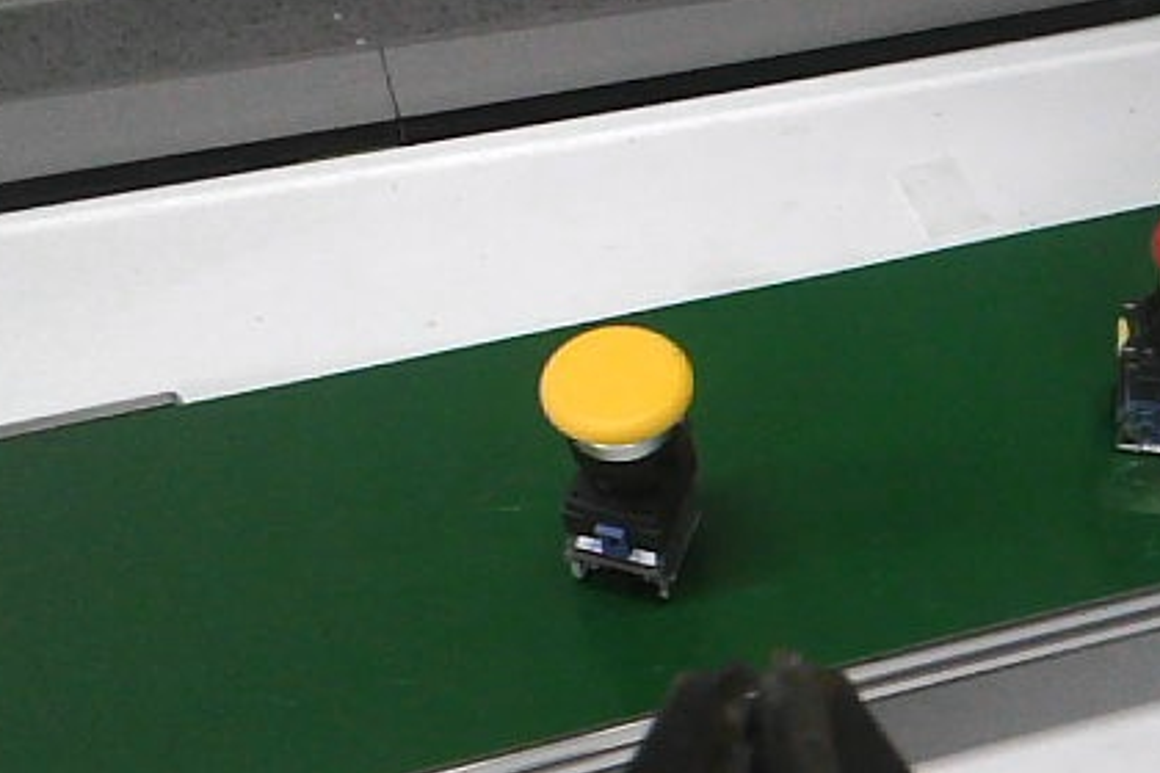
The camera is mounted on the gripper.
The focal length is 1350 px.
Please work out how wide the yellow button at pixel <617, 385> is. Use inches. 1.4
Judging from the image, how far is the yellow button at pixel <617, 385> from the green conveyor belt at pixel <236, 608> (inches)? 5.6
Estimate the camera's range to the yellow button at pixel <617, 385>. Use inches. 12.7
